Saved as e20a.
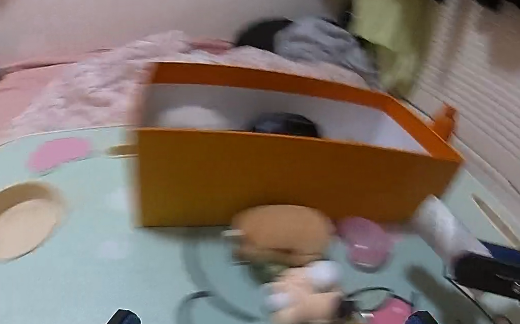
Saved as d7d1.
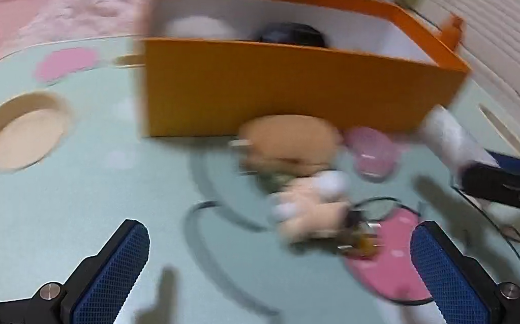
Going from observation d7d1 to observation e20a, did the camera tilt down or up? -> Up
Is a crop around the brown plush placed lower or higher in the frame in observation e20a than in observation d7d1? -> Lower
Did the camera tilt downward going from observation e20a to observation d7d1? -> Yes
